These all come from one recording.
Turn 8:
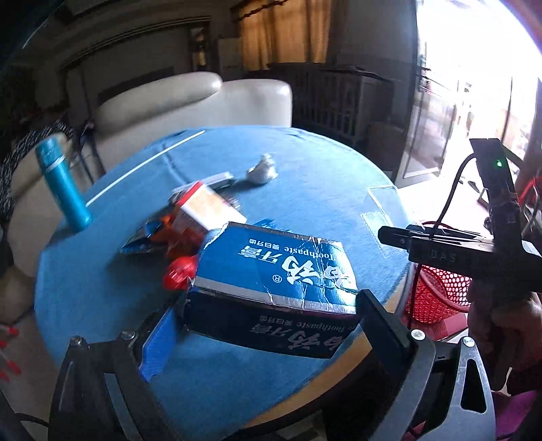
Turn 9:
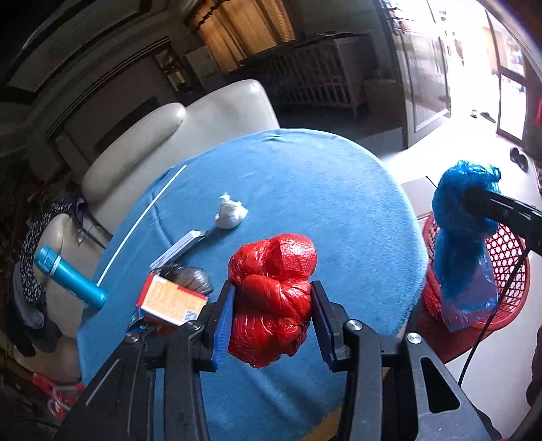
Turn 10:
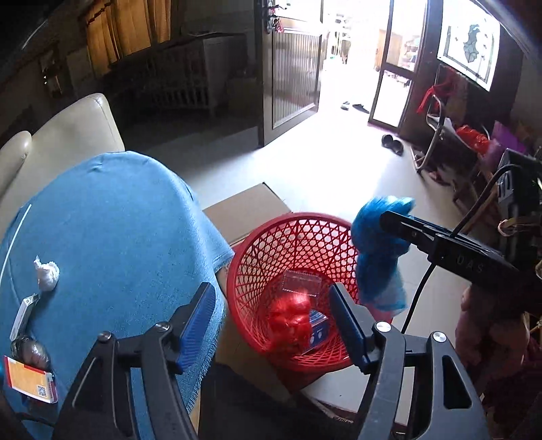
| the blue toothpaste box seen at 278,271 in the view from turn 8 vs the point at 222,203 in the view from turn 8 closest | the blue toothpaste box seen at 278,271 in the view from turn 8 |
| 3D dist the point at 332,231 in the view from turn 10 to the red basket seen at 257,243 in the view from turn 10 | 0.13 metres |
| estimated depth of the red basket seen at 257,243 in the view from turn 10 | 0.32 metres |
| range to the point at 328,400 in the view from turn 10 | 0.47 metres |
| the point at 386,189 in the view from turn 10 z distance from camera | 1.17 metres |
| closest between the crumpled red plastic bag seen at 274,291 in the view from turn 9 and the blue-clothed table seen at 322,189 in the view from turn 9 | the crumpled red plastic bag |
